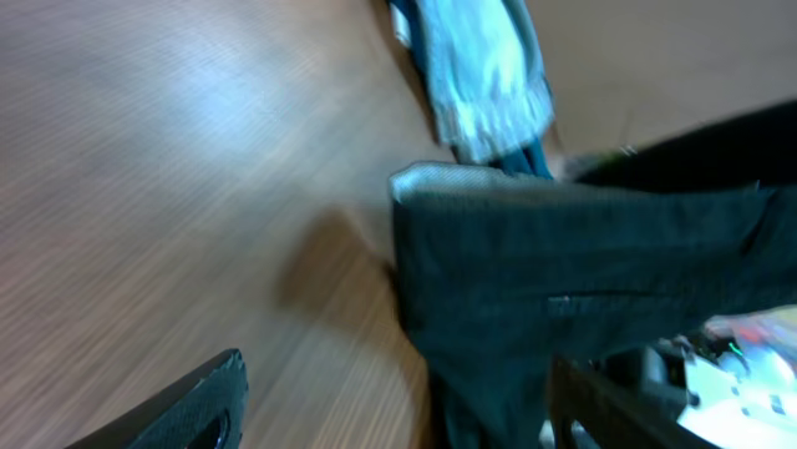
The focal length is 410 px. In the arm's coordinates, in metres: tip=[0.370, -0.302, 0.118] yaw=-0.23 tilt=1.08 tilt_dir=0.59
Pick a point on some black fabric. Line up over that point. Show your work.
Black fabric: at (574, 278)
Going straight down, the gripper lands at: (160, 346)
Gap right in the image ≈ 0.176 m
Gap up in the image ≈ 0.037 m
Image right, in the arm's axes = (cos(yaw), sin(yaw)) = (cos(-0.23), sin(-0.23)) = (0.974, -0.228)
Image up, in the arm's axes = (-sin(yaw), cos(yaw)) = (0.228, 0.974)
Move = gap right × image right + gap up × image up = 0.176 × (0.974, -0.228) + 0.037 × (0.228, 0.974) = (0.180, -0.004) m
Goal = tip + move = (0.370, -0.302) + (0.180, -0.004) = (0.550, -0.306) m
Distance to move = √(0.180² + (-0.004)²) = 0.180 m
Lined up before the move (within 0.02 m)? 0.180 ≥ 0.02, so no
